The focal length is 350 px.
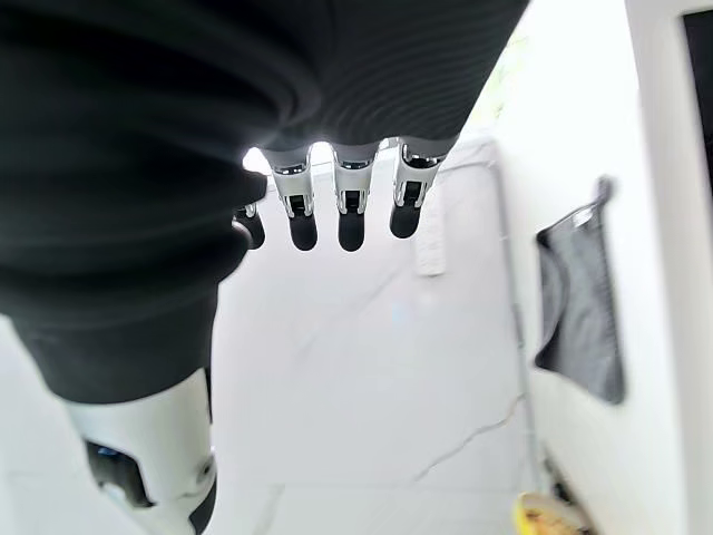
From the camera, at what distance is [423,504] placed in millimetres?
923

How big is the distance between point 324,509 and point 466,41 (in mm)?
1161

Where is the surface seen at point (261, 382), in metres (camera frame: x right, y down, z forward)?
(-0.231, 0.282, 1.041)

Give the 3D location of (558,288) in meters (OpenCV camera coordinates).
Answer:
(0.326, 0.000, 0.520)

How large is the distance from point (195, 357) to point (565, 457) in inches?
28.36

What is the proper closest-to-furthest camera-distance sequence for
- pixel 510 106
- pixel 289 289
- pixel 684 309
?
pixel 684 309
pixel 510 106
pixel 289 289

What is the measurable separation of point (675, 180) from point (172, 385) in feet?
1.295

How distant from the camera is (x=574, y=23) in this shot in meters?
0.407

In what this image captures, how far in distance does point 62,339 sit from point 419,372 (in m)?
0.914

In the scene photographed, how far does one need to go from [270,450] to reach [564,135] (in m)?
1.031

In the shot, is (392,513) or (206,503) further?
(392,513)

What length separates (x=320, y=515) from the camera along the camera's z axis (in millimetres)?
1010

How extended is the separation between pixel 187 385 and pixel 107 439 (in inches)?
0.67

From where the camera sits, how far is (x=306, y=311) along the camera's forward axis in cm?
98.8

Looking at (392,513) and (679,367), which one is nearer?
(679,367)

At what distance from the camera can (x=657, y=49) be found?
0.284m

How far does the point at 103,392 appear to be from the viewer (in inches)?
2.38

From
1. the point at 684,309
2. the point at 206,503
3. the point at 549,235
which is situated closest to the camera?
the point at 206,503

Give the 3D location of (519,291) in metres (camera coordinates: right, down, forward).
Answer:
(0.427, 0.009, 0.830)

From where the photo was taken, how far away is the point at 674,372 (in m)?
0.293

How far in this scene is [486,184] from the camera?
2.751 feet

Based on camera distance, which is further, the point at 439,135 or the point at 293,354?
the point at 293,354

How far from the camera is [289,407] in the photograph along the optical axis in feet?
3.347
